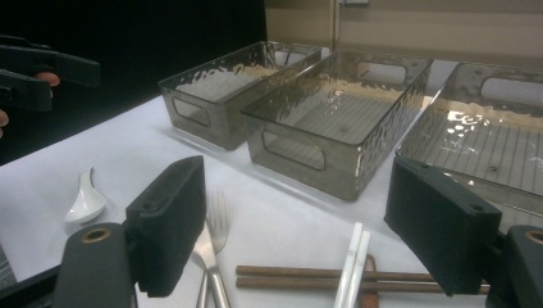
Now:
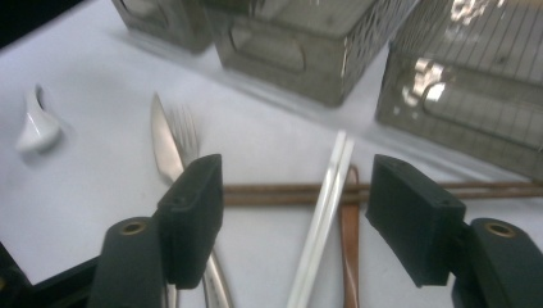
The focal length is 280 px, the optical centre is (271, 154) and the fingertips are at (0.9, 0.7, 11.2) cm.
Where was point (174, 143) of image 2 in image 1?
[207, 225]
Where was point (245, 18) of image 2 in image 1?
[275, 124]
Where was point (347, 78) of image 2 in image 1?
[361, 178]
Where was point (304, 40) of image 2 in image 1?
[325, 145]
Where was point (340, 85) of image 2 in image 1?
[354, 183]
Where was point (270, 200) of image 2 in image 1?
[293, 284]
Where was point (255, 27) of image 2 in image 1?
[283, 132]
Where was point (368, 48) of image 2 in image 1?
[378, 153]
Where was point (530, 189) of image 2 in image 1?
out of view
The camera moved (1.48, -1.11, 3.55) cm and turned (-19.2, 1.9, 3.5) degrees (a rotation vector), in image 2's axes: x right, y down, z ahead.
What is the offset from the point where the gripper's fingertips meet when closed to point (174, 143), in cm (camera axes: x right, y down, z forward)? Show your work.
Same point in image 1: (207, 225)
Lens distortion: small
Without the rotation = (207, 225) rotated by (19.2, -1.9, -3.5) degrees = (201, 134)
Disparity in x = 201 - 174 = 27 px
Pixels from centre = 201 - 271 = -70 px
Depth = (focal length * move right - pixels from centre * move ahead) / disparity = (280 * 1.48 - (-70) * 3.55) / 27 = (414.4 - (-248.5)) / 27 = 662.9 / 27 = 24.6 cm
Right of the camera = (x - centre x) * depth / focal length = (174 - 271) * 24.6 / 280 = -8.5 cm
Down from the camera = (y - centre y) * depth / focal length = (143 - 154) * 24.6 / 280 = -1.0 cm
From the fingertips = (right, down, depth) - fingertips = (-8.5, -1.0, 24.6) - (0.9, 0.7, 11.2) = (-9.4, -1.7, 13.4) cm
Would closing now pinch that exact spot? no
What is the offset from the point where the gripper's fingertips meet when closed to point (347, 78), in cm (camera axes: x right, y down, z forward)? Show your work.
Same point in image 1: (361, 178)
Lens distortion: small
Without the rotation = (361, 178) rotated by (19.2, -1.9, -3.5) degrees = (352, 77)
Disparity in x = 352 - 347 = 5 px, too small to triangulate
Estimated depth ≈ 24.8 cm
Right of the camera = (x - centre x) * depth / focal length = (347 - 271) * 24.8 / 280 = 6.7 cm
Down from the camera = (y - centre y) * depth / focal length = (78 - 154) * 24.8 / 280 = -6.7 cm
From the fingertips = (right, down, depth) - fingertips = (6.7, -6.7, 24.8) - (0.9, 0.7, 11.2) = (5.8, -7.4, 13.6) cm
Would closing now pinch that exact spot? no
